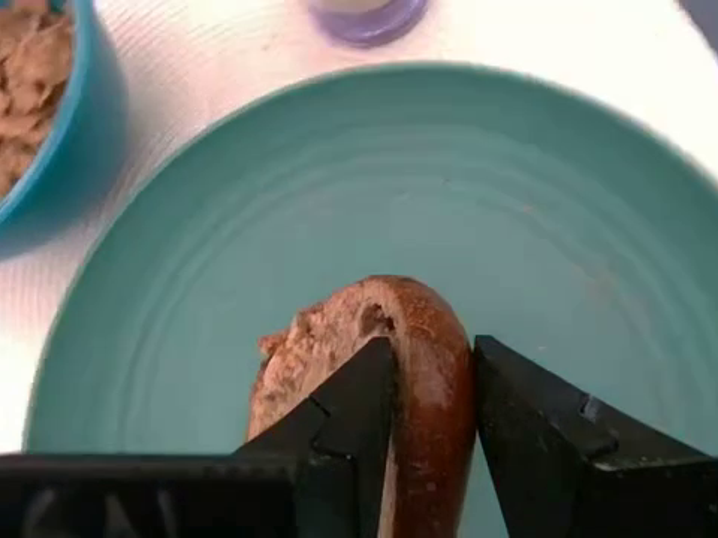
Question: Give the depth of the spot at <313, 97> relative to the camera. [metres] Number only.
Answer: 0.175

Question: Please report the distance between the lens and the bagel at <434, 389>. [metres] Number only.
Answer: 0.088

Question: Could you work out the distance between the spot at <56, 169> and the spot at <628, 378> in metres? Number only.
Answer: 0.209

Question: Depth reading at the spot at <33, 190> in metres? Number only.
Answer: 0.166

Question: Depth check: is the spot at <654, 38> in front of the spot at <628, 378> from the camera's point of view? (yes/no)
Answer: no

Question: how far away is the spot at <156, 429> from the camera in this shot
[metres] Number only.
Answer: 0.188

Question: Estimate the distance from the camera to the spot at <304, 82>. [metres] Number only.
Answer: 0.173

Question: Please report the distance between the lens and the spot at <56, 169>. [metres] Number only.
Answer: 0.171

